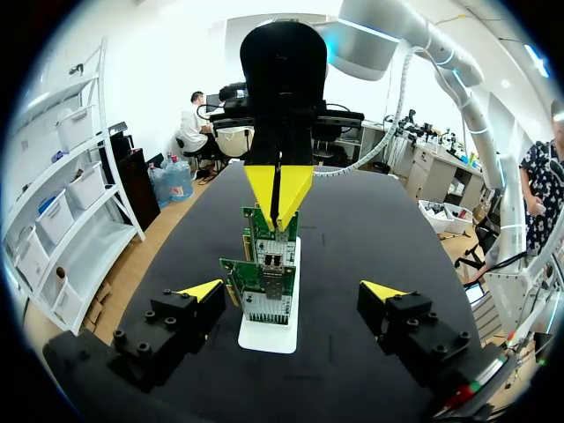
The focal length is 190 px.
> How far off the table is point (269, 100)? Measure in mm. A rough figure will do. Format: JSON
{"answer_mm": 266}
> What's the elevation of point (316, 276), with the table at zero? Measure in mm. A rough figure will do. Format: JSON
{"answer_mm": 0}
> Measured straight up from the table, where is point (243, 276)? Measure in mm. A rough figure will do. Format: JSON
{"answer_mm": 133}
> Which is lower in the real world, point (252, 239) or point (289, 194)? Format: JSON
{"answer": "point (252, 239)"}
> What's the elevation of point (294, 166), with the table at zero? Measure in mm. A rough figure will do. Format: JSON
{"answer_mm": 221}
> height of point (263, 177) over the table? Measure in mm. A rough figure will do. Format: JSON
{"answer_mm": 215}
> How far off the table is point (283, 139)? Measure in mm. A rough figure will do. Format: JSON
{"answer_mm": 234}
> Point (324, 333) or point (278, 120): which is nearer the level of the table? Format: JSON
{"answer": "point (324, 333)"}
